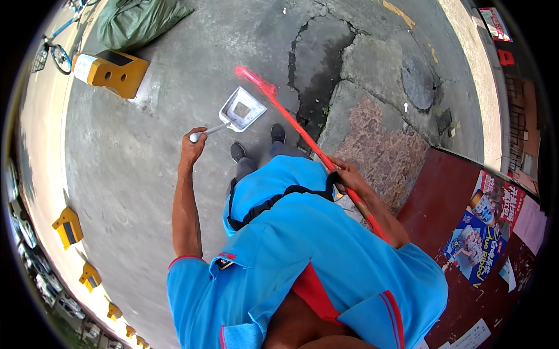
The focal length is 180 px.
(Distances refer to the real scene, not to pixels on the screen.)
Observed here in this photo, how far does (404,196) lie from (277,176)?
1.655m

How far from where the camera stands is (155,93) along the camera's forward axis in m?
1.077

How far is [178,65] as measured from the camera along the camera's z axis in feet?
3.399

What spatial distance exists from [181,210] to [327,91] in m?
1.250

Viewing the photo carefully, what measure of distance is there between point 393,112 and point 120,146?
8.014 feet

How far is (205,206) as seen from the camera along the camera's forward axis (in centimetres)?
143.2

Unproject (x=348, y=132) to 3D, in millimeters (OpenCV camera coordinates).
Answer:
(525, -286, 1254)

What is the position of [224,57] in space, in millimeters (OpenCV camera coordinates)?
(-394, -820, 1067)

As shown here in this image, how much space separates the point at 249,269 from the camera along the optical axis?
0.217m

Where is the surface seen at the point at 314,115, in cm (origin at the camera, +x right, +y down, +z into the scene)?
(26.6, -41.2, 128.9)

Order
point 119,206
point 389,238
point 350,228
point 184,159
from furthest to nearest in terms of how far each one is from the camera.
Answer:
point 119,206
point 184,159
point 389,238
point 350,228

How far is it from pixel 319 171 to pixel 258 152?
842mm

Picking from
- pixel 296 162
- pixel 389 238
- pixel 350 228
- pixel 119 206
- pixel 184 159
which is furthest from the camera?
pixel 119 206

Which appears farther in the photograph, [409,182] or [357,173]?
[409,182]

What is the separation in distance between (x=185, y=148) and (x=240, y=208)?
23.5 cm

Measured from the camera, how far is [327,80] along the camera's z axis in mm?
1209

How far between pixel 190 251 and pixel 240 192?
8.75 inches

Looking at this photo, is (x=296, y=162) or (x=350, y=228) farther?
(x=296, y=162)

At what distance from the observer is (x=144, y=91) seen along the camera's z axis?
41.20 inches

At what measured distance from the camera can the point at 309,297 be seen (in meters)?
0.145

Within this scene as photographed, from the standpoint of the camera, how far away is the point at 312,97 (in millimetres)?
1241

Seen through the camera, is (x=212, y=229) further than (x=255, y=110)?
Yes

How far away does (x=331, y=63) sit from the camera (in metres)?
1.171
